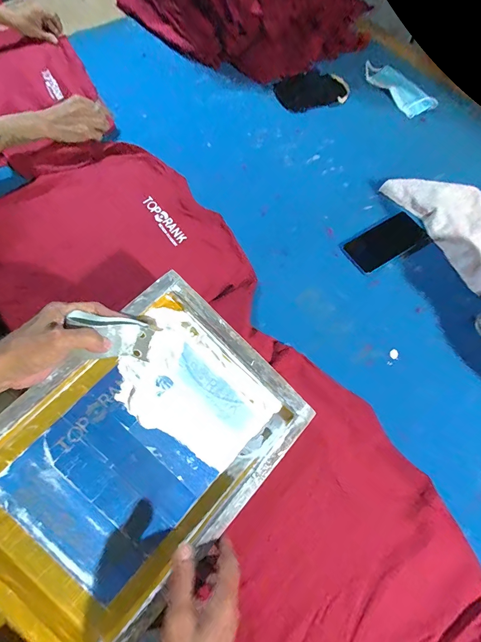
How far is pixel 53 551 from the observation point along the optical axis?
396 millimetres

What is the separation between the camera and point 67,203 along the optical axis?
639 millimetres

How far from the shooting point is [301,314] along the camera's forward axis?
569 mm

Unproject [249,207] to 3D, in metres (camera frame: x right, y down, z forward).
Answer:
(0.018, -0.229, 0.665)

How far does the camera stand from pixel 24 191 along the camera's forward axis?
649 mm

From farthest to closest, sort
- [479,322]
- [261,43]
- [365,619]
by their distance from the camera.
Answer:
[261,43] → [479,322] → [365,619]

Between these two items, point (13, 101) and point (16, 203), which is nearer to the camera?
point (16, 203)

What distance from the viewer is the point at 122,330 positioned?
0.400 metres

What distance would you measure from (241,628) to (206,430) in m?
0.231

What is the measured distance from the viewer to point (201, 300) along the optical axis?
471 mm

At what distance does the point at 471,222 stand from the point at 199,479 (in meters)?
0.657

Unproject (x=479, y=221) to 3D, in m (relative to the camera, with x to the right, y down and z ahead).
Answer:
(0.448, -0.186, 0.613)

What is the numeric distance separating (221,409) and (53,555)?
26.4 centimetres

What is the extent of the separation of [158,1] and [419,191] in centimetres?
83.5

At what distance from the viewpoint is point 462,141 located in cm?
78.7

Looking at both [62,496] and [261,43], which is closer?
[62,496]

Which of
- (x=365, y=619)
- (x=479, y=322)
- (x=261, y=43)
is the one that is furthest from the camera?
(x=261, y=43)

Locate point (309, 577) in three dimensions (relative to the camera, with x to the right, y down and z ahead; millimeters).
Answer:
(88, 330, 421)

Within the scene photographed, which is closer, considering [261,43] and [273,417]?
[273,417]

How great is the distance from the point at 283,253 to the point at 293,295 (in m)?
0.093

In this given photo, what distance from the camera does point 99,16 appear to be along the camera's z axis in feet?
3.949

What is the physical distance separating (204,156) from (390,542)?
2.506 ft

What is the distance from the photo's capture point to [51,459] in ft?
1.371
